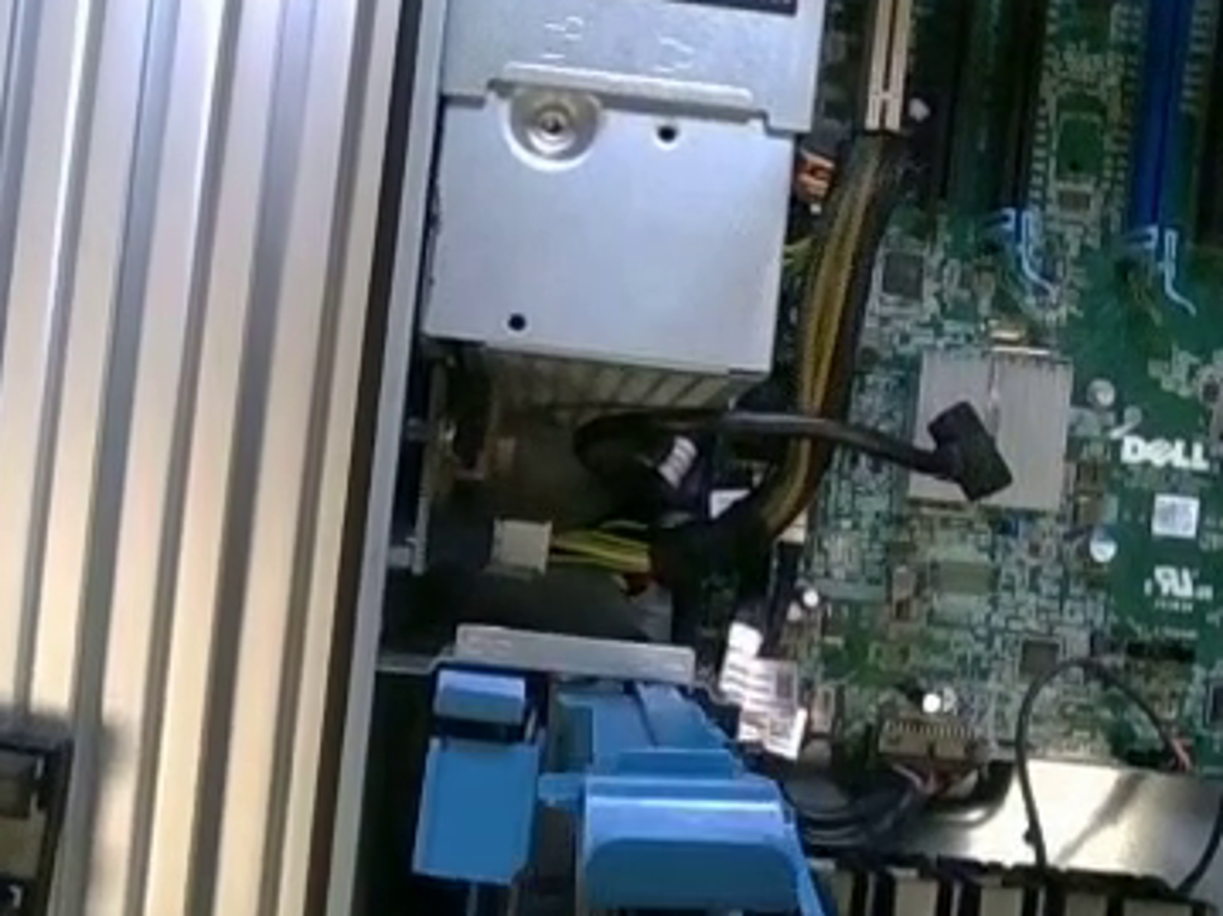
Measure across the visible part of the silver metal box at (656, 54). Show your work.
Physical size ≈ 6.5 cm
Edges: (448, 34), (815, 70)
Size in the image = √((815 - 448)² + (70 - 34)²) = 369 px
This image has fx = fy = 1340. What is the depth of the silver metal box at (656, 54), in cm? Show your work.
Depth = focal length × physical size / size in the image = 1340 × 6.5 / 369 = 23.6 cm
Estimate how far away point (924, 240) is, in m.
0.389
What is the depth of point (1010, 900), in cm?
31.7
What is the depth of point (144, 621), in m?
0.407
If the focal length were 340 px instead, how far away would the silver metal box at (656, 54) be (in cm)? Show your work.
Depth = focal length × physical size / size in the image = 340 × 6.5 / 369 = 6.0 cm
